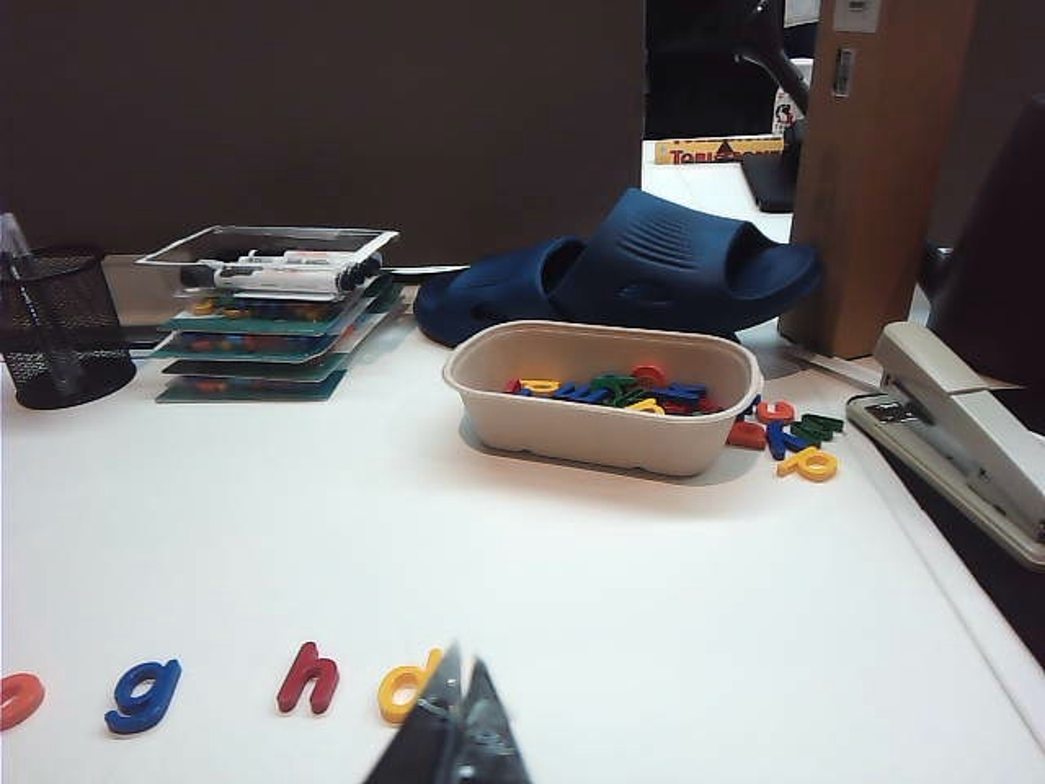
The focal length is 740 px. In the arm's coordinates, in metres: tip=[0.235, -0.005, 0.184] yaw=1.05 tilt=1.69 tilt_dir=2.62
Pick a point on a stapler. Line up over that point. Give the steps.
Stapler: pixel (964, 425)
Where the gripper would land: below the picture
Error right in the picture: about 0.220 m
Error up in the picture: about 0.278 m
Picture right, in the arm's axes = (cos(yaw), sin(yaw)) = (cos(1.05), sin(1.05)) = (0.498, 0.867)
Picture up, in the arm's axes = (-sin(yaw), cos(yaw)) = (-0.867, 0.498)
Move = error right * picture right + error up * picture up = 0.220 * (0.498, 0.867) + 0.278 * (-0.867, 0.498) = (-0.131, 0.329) m
Target = tip + move = (0.235, -0.005) + (-0.131, 0.329) = (0.104, 0.324) m
Distance to move = sqrt((-0.131)^2 + 0.329^2) = 0.354 m
Lined up before the move (within 0.02 m)? 0.354 >= 0.02, so no
